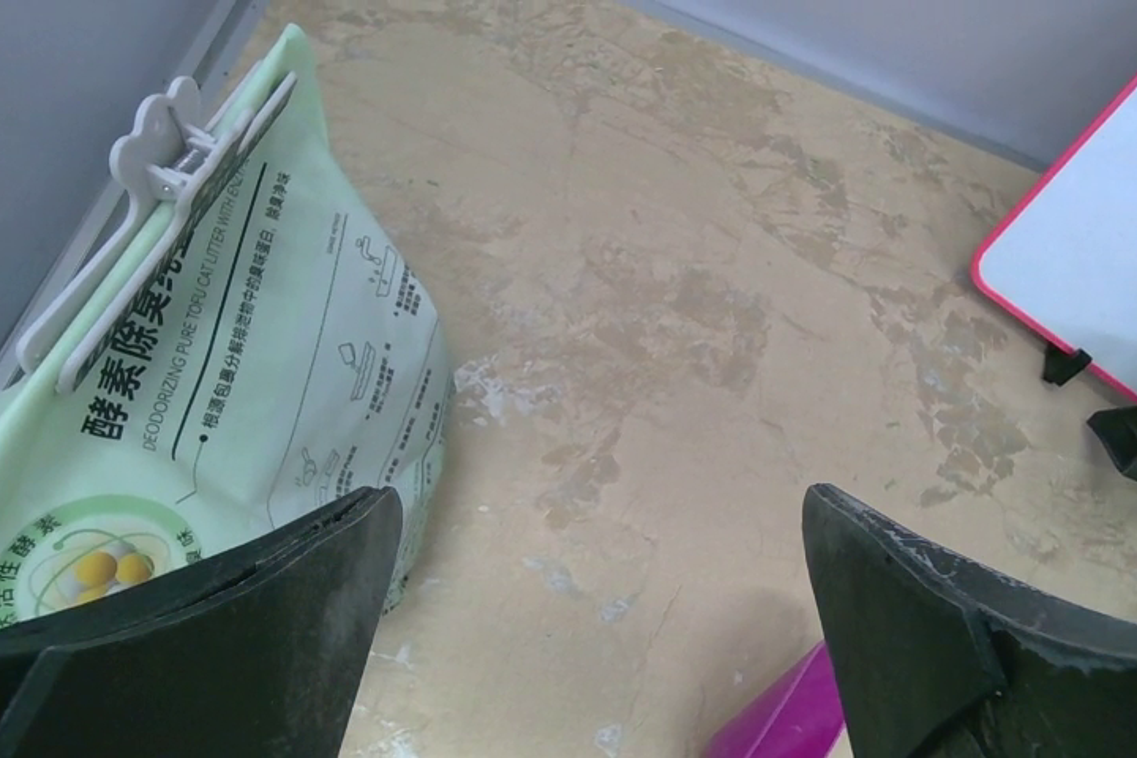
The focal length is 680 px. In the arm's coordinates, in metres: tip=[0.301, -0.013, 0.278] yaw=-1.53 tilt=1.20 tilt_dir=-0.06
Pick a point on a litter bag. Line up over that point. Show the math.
Litter bag: at (231, 395)
Where the gripper would land: (497, 585)
Error right in the image ≈ -0.106 m
Error up in the image ≈ 0.048 m
Image right, in the arm's axes = (cos(yaw), sin(yaw)) = (cos(-1.53), sin(-1.53)) = (0.041, -0.999)
Image up, in the arm's axes = (-sin(yaw), cos(yaw)) = (0.999, 0.041)
Move = error right × image right + error up × image up = -0.106 × (0.041, -0.999) + 0.048 × (0.999, 0.041) = (0.044, 0.108) m
Goal = tip + move = (0.301, -0.013) + (0.044, 0.108) = (0.345, 0.095) m
Distance to move = √(0.044² + 0.108²) = 0.117 m
Lined up to begin with (within 0.02 m)? 0.117 ≥ 0.02, so no
